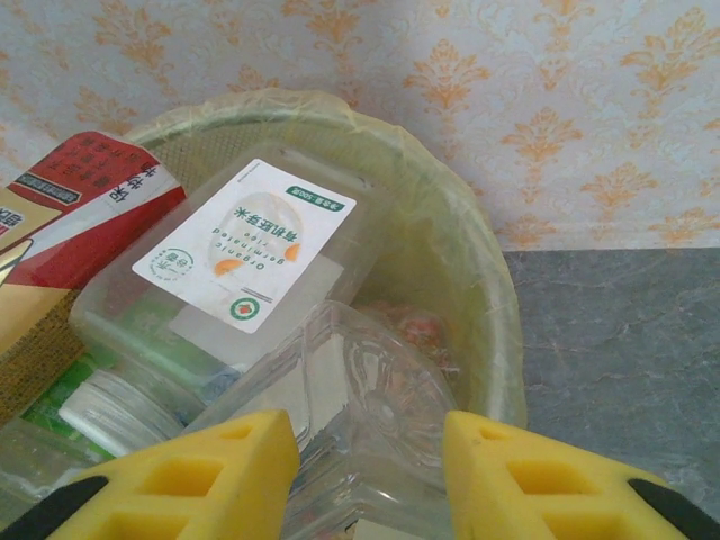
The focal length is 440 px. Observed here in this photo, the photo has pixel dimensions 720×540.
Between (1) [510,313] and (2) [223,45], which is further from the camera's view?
(2) [223,45]

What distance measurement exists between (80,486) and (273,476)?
1.22 inches

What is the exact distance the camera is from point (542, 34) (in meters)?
0.275

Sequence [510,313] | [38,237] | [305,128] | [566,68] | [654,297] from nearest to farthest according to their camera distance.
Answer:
[510,313]
[38,237]
[305,128]
[566,68]
[654,297]

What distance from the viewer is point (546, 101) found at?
0.316 metres

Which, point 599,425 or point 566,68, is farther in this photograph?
point 599,425

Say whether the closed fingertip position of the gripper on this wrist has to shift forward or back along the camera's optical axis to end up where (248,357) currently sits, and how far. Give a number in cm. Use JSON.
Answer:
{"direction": "forward", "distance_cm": 6.7}

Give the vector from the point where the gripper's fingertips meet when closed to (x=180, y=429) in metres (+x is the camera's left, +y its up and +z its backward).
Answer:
(0.067, -0.023, -0.064)

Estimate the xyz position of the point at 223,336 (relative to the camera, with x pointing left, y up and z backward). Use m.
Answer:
(0.053, -0.026, -0.164)

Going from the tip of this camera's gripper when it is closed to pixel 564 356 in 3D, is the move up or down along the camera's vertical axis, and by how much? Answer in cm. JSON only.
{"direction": "down", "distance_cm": 4.9}

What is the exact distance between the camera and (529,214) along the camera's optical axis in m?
0.425

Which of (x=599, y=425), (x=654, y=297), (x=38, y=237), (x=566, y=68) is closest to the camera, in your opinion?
(x=38, y=237)

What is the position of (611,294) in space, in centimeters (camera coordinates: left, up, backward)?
(-24.3, -2.7, -43.0)

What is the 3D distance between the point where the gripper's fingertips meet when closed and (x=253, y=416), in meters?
0.024

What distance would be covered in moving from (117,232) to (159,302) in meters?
0.042

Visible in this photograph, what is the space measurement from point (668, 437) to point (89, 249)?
43.2 cm

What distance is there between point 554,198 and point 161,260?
0.345 meters

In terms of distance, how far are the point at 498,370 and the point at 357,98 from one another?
25.5 centimetres

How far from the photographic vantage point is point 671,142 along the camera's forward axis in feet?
1.098

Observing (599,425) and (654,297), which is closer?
(599,425)

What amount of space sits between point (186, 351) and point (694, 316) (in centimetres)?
44.5

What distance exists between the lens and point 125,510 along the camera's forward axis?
5.7cm

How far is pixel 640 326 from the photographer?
1.341ft

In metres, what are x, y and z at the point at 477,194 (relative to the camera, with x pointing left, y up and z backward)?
(-0.105, 0.067, -0.407)

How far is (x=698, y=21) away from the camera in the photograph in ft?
0.850

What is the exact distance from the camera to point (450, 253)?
171 millimetres

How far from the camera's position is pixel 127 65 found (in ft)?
1.071
